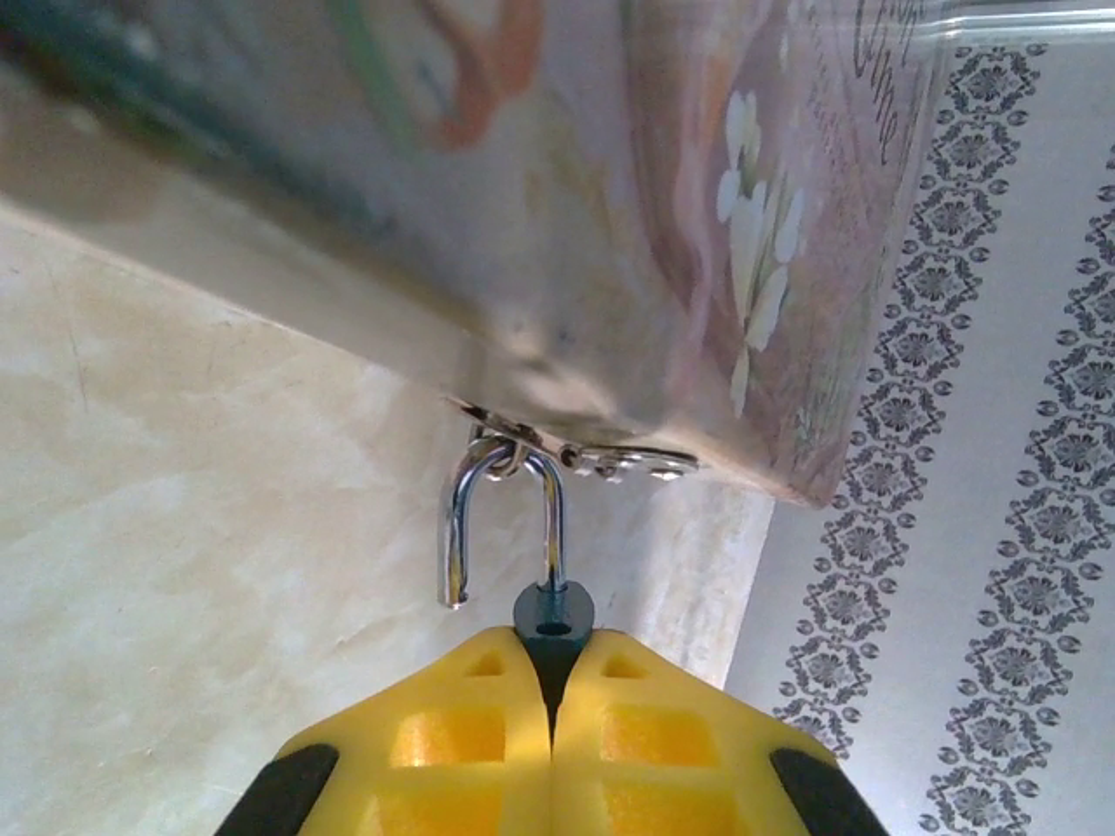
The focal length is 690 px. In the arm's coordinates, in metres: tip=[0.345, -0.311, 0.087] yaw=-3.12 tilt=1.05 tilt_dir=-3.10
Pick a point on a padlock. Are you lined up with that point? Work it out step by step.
Padlock: at (554, 610)
Going straight down, the gripper lands at: (227, 529)
Error right in the image ≈ 0.003 m
Error up in the image ≈ 0.009 m (measured parallel to the ground, though from here the point appears below the landing spot)
Image right, in the arm's axes = (cos(yaw), sin(yaw)) = (cos(-3.12), sin(-3.12)) = (-1.000, -0.022)
Image up, in the arm's axes = (-sin(yaw), cos(yaw)) = (0.022, -1.000)
Move = error right · image right + error up · image up = 0.003 · (-1.000, -0.022) + 0.009 · (0.022, -1.000) = (-0.003, -0.009) m
Goal = tip + move = (0.345, -0.311) + (-0.003, -0.009) = (0.342, -0.320) m
Distance to move = √((-0.003)² + (-0.009)²) = 0.009 m
Lined up (within 0.02 m)? 0.009 < 0.02, so yes
